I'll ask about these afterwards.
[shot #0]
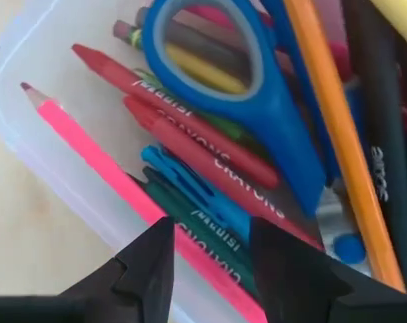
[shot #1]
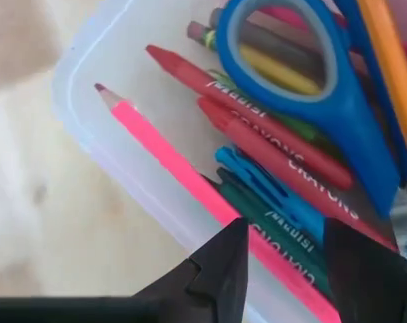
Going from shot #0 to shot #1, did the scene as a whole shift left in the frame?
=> No
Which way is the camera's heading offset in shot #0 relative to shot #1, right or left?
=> Right
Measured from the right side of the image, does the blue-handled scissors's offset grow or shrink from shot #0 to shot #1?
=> Shrink
